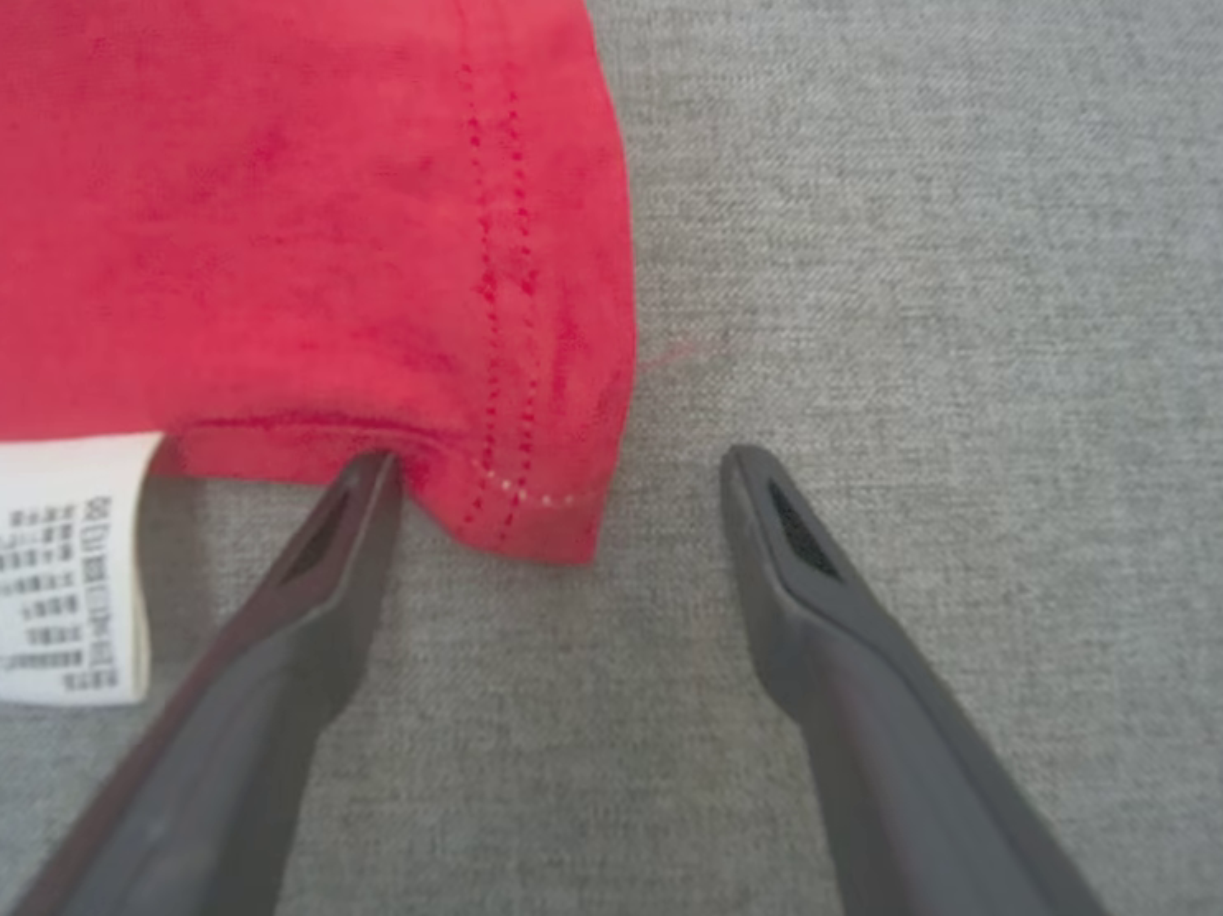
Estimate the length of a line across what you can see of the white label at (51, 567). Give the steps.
Physical size ~ 3.2 cm
Opposite edges: (51, 442), (51, 704)
Size in the image = 704 - 442 = 262 px
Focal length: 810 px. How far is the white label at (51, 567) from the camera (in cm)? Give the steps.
Distance from the camera = focal length * physical size / size in the image = 810 * 3.2 / 262 = 9.9 cm
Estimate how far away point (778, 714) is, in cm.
9.8
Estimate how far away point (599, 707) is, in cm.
9.8
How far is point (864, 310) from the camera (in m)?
0.110
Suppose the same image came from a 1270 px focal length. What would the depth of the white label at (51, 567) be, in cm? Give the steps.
Distance from the camera = focal length * physical size / size in the image = 1270 * 3.2 / 262 = 15.5 cm
